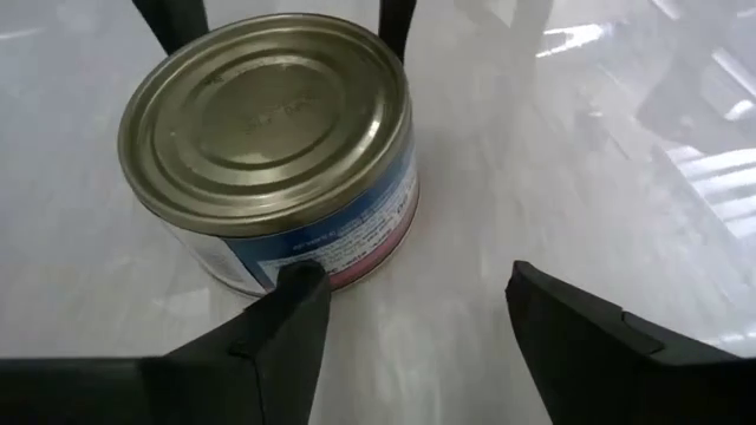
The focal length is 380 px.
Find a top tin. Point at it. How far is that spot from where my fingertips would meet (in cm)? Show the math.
Where the fingertips would meet: at (417, 283), depth ~ 11.0 cm
Top tin: at (266, 119), depth ~ 9.3 cm
Forward = object depth - fingertip depth = 9.3 - 11.0 = -1.7 cm
Right of the fingertips ~ -3.8 cm
Down from the fingertips ~ -4.3 cm
Total distance = sqrt(forward**2 + right**2 + down**2) = sqrt((-1.7)**2 + (-3.8)**2 + (-4.3)**2) = 6.0 cm
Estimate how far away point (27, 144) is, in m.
0.164
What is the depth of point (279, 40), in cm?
10.5
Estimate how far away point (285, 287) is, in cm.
8.8
